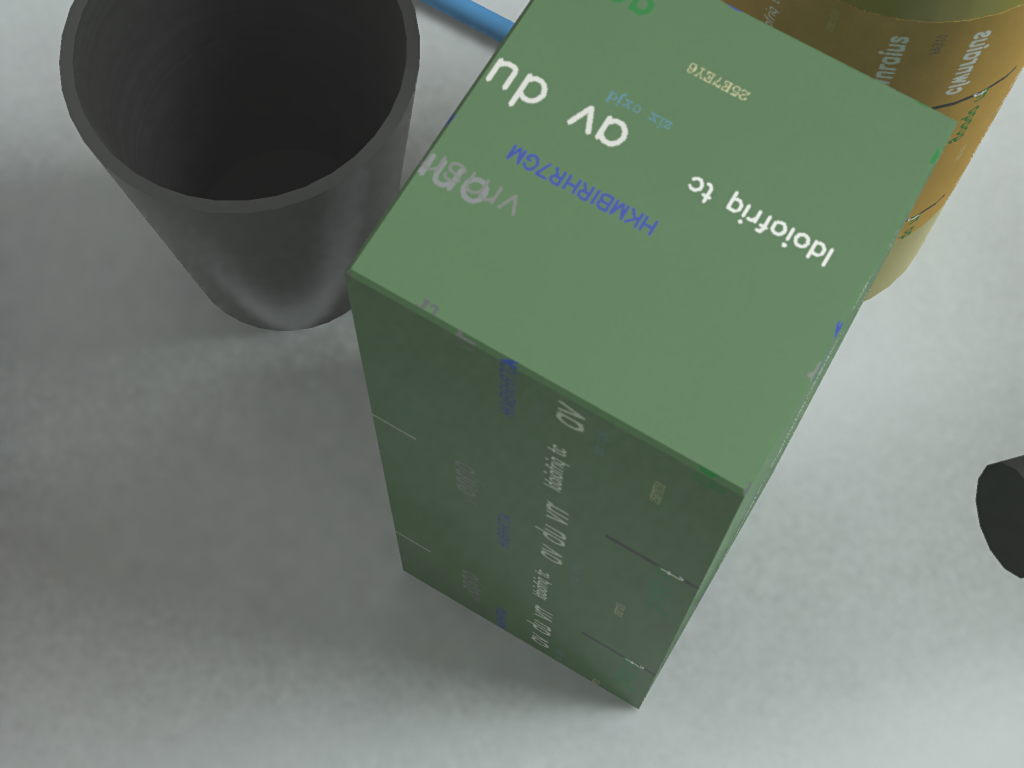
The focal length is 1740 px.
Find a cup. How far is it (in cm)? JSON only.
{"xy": [250, 135], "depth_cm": 47.7}
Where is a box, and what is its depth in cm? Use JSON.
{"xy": [621, 310], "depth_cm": 26.5}
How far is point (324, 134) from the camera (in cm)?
47.7
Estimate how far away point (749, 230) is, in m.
0.270
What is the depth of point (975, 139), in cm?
40.2
